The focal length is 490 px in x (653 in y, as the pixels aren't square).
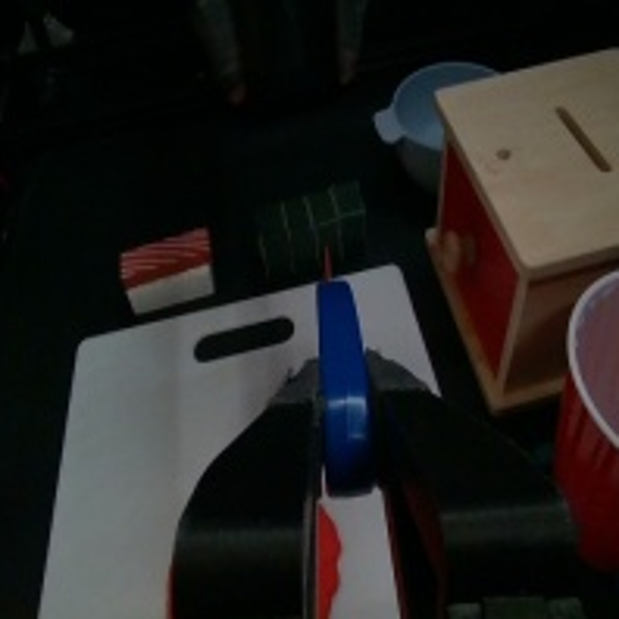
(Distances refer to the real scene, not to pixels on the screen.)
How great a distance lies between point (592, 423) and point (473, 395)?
0.129 meters

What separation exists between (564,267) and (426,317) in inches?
5.25

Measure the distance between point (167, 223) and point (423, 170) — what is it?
0.252m

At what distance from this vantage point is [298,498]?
79 millimetres

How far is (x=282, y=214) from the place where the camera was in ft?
1.401

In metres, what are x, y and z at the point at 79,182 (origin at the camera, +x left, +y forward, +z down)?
(0.259, 0.561, -0.107)

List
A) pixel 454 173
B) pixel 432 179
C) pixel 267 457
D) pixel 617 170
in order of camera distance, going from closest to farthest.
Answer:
pixel 267 457 → pixel 617 170 → pixel 454 173 → pixel 432 179

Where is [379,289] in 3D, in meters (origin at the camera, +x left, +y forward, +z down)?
(-0.059, 0.411, -0.013)

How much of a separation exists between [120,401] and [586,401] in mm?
315

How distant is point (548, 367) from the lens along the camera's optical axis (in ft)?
1.063

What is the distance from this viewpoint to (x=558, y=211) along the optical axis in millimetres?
284

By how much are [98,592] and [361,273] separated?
26.2 cm

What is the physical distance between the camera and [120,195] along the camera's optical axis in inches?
21.04

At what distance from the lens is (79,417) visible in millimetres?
374

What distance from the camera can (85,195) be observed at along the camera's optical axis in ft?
1.783

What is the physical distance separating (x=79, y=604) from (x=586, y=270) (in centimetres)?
33.5

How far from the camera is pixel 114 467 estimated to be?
1.135 ft

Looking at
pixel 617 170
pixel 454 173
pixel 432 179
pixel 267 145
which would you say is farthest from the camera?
pixel 267 145

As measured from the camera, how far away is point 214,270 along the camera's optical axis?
0.450m

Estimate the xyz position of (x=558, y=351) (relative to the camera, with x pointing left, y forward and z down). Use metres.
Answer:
(-0.164, 0.317, 0.021)

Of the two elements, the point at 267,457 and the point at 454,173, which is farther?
the point at 454,173

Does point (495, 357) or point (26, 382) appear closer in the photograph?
point (495, 357)
